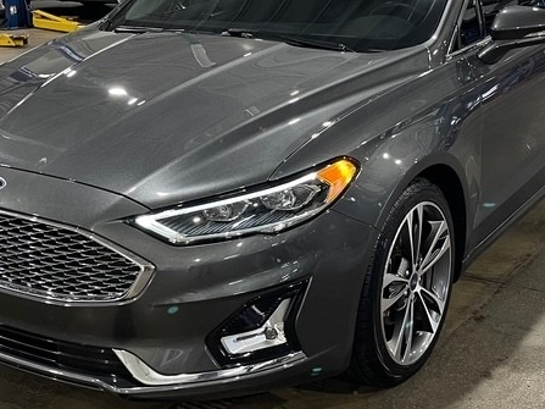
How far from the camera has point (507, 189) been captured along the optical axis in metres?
3.30

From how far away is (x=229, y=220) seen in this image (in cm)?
229

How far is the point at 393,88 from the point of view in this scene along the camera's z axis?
8.86 ft

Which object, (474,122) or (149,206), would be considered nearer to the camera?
(149,206)

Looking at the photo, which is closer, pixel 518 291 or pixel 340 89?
pixel 340 89

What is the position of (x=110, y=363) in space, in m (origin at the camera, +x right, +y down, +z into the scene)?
(-0.41, 0.40, 2.34)

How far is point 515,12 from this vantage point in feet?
10.0

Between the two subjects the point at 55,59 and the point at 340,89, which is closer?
the point at 340,89

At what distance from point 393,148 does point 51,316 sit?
3.36ft

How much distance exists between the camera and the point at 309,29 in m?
3.21

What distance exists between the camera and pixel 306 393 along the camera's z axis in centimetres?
283

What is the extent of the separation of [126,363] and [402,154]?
3.10ft

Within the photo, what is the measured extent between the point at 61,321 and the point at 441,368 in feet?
4.12

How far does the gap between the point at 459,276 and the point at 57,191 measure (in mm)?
1423

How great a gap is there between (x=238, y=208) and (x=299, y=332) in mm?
365

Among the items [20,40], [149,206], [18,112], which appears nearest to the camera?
[149,206]

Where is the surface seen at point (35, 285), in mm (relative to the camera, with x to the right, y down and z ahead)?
(-605, 204, 2366)

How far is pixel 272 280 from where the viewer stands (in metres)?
2.29

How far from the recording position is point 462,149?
2.88 metres

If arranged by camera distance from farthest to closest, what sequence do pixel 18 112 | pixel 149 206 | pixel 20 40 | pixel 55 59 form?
pixel 20 40, pixel 55 59, pixel 18 112, pixel 149 206

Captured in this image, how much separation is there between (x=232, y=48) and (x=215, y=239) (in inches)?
42.3

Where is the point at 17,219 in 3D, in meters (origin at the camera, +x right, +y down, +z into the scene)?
(-0.65, 0.04, 2.36)

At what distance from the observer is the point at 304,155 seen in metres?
2.39
